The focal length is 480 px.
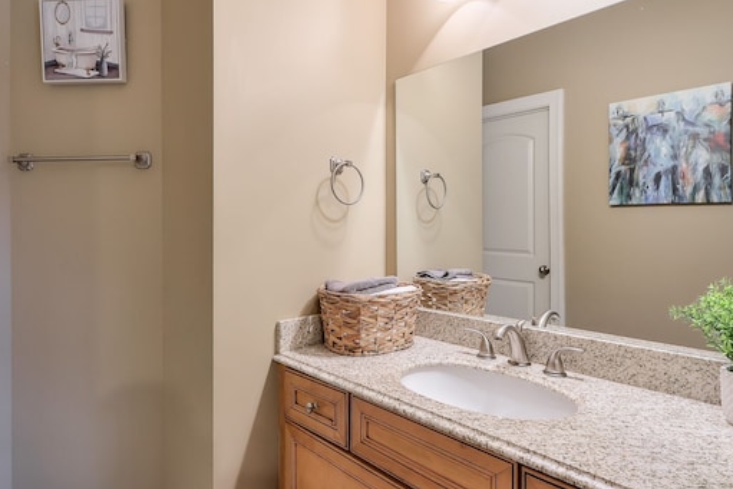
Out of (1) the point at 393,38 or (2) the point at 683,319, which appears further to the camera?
(1) the point at 393,38

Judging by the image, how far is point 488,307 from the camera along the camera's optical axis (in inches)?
63.9

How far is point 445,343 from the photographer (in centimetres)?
168

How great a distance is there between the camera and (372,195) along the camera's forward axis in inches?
73.1

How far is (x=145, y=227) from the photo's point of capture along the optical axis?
6.11ft

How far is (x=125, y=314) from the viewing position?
187cm

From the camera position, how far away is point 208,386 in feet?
4.86

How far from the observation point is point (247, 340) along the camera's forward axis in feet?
4.95

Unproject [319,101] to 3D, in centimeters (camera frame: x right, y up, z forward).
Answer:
(-17, 51, 166)

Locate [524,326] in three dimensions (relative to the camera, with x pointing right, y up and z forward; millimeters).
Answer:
(473, -245, 1471)

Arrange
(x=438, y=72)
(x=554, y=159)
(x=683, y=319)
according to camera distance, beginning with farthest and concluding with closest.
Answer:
(x=438, y=72), (x=554, y=159), (x=683, y=319)

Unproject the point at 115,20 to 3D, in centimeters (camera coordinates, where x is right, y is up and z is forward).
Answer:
(-97, 87, 176)

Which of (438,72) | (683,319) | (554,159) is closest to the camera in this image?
(683,319)

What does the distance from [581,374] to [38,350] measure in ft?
6.48

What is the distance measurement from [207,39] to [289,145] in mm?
413

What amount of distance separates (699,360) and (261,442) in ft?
4.06

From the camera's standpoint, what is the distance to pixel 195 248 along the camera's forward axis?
60.9 inches

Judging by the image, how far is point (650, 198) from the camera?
1.25 m

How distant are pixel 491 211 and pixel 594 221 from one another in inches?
13.0

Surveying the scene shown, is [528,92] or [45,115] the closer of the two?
[528,92]

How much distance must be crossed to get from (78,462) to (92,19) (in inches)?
69.0

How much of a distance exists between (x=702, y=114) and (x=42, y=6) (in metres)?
2.22

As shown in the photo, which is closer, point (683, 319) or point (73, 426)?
point (683, 319)
